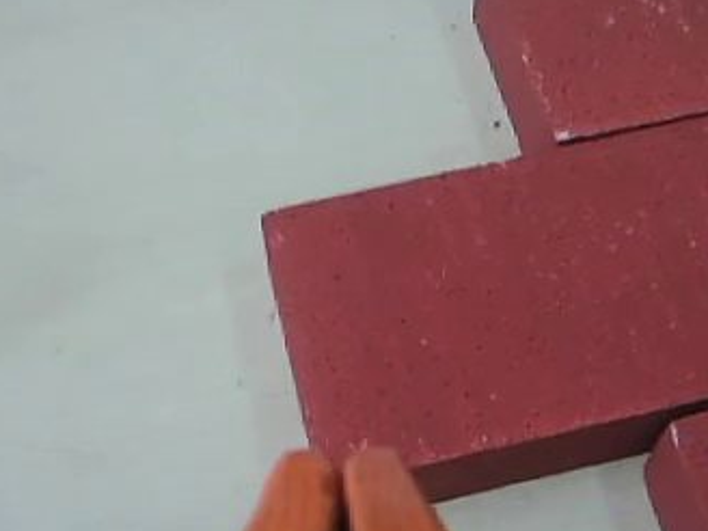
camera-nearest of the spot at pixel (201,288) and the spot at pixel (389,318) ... the spot at pixel (389,318)
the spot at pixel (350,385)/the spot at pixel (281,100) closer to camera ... the spot at pixel (350,385)
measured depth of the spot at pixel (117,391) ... 45.1 centimeters
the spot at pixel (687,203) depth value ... 43.5 centimeters
